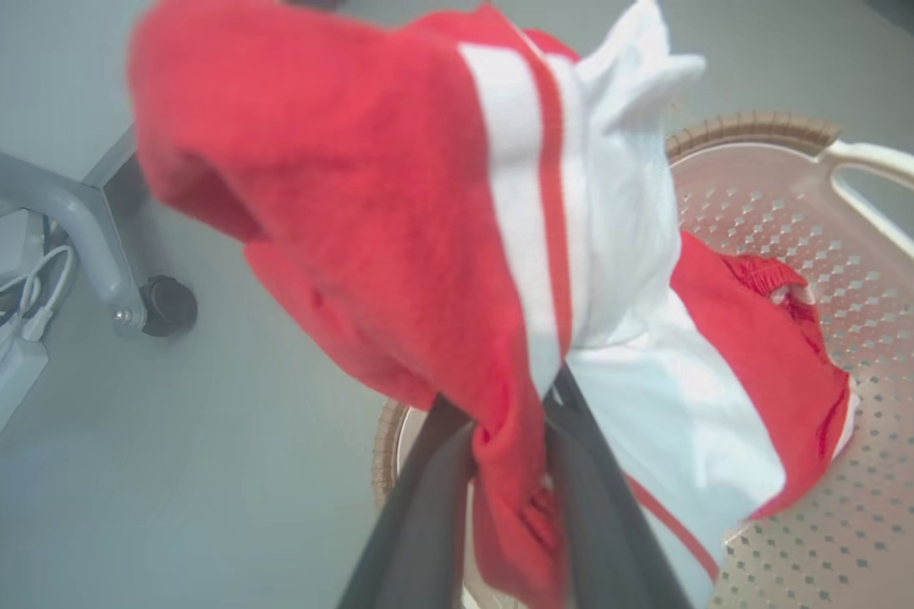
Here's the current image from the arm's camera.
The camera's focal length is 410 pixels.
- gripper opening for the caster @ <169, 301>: 55 mm.
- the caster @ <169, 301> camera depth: 469 mm.
